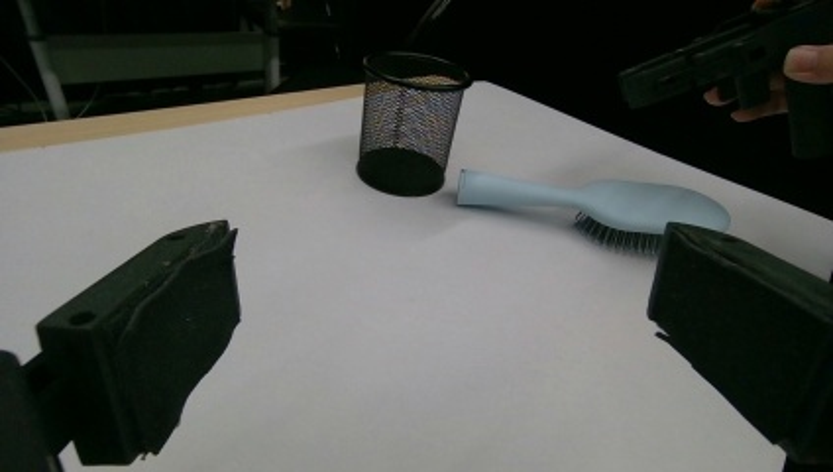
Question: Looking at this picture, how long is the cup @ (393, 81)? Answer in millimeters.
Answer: roughly 125 mm

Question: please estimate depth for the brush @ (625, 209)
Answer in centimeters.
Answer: roughly 33.6 cm

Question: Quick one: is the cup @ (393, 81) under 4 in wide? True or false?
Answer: true

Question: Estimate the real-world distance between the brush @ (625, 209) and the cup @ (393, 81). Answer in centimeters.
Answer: roughly 20.5 cm

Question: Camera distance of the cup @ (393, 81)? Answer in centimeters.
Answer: roughly 31.3 cm

